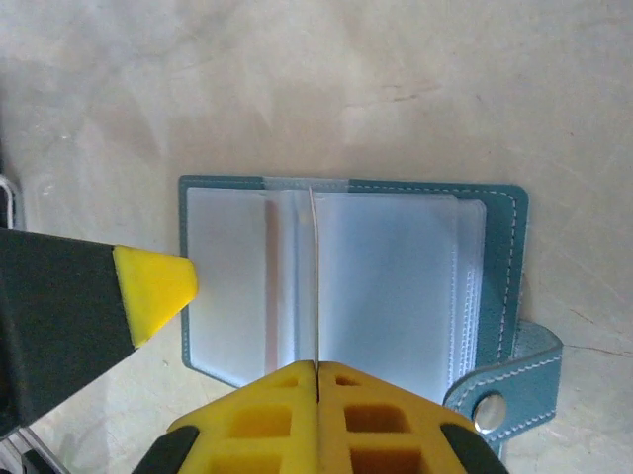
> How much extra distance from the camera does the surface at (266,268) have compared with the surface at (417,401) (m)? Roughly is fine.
roughly 0.10 m
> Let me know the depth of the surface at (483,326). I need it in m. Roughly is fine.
roughly 0.12 m
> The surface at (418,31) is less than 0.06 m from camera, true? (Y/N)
N
